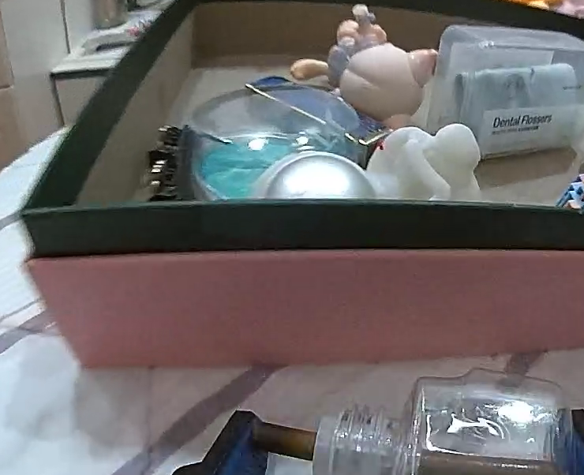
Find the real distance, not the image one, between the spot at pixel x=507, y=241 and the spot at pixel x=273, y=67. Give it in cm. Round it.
22 centimeters
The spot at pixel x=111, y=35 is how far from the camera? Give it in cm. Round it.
112 centimeters
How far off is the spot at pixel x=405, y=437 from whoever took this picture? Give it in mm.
97 millimeters
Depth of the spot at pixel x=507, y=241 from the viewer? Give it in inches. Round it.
4 inches
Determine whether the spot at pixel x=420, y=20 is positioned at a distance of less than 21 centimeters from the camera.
no
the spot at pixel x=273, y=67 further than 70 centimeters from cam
no
